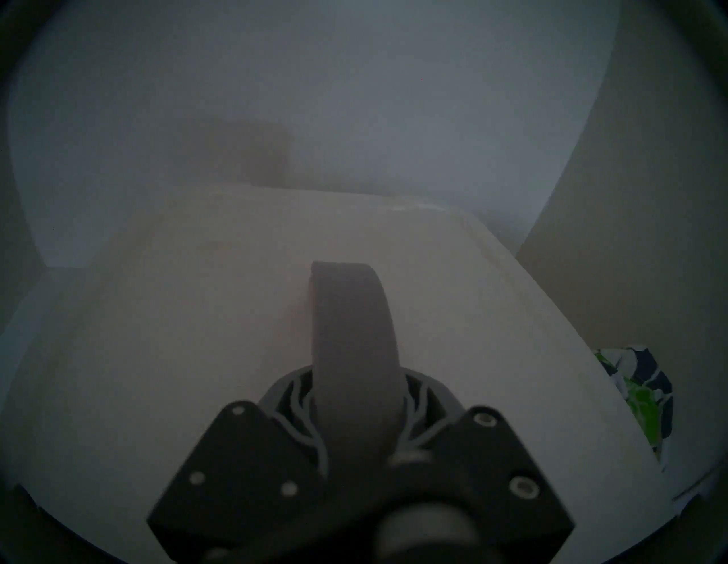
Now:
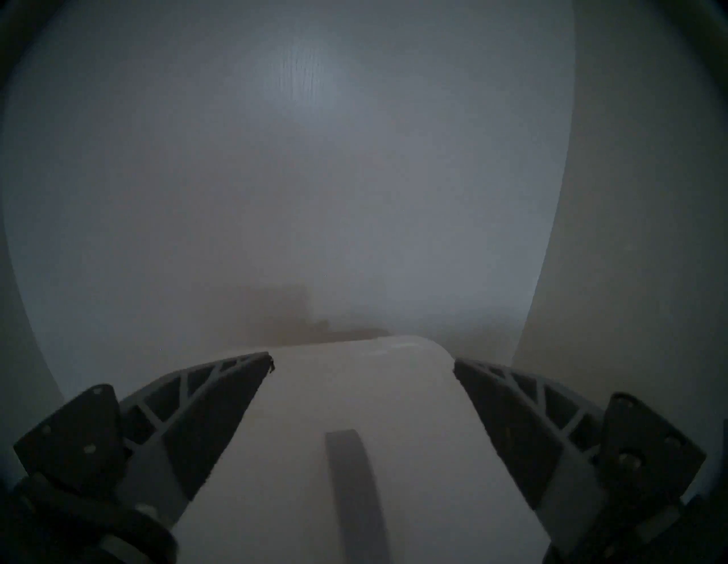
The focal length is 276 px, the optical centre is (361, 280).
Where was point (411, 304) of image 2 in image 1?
[405, 174]
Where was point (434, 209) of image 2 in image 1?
[451, 58]
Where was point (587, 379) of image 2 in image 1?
[577, 304]
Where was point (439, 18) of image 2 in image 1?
out of view
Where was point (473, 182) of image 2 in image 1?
[502, 41]
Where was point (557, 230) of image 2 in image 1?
[586, 134]
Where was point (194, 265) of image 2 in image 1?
[163, 80]
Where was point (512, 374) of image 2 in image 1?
on the gripper
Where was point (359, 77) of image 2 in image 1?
out of view
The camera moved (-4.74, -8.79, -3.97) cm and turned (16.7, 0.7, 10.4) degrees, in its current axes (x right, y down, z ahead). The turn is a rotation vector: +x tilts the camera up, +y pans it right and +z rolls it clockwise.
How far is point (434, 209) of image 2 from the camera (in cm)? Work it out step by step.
In image 1: (451, 58)
Lens distortion: too large to triangulate
Estimated depth ≈ 42.9 cm
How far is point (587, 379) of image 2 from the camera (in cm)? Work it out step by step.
In image 1: (577, 304)
Lens distortion: too large to triangulate
Estimated depth ≈ 46.0 cm
